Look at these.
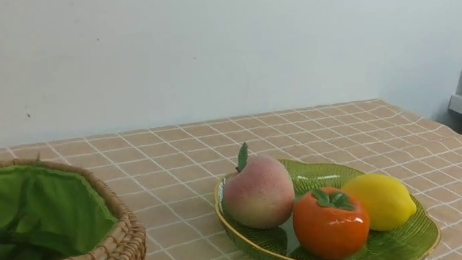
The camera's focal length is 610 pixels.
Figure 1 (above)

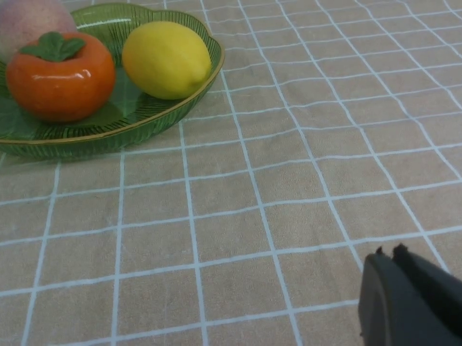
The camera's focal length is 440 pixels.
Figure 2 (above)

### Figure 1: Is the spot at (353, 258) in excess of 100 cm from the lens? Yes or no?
No.

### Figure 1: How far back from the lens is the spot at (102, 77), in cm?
It's roughly 87.0 cm from the lens.

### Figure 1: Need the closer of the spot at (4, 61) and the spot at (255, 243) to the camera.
That's the spot at (255, 243).

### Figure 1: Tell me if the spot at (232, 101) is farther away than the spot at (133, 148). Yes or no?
Yes.

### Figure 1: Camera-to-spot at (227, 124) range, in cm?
99.4 cm or so.

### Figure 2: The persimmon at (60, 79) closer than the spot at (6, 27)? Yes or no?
Yes.

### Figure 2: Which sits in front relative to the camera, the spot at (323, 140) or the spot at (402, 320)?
It's the spot at (402, 320).

